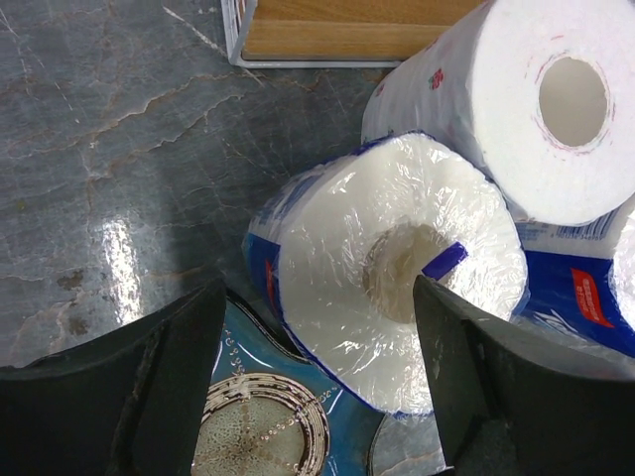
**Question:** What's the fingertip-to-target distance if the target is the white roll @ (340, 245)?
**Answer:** Approx. 0.021 m.

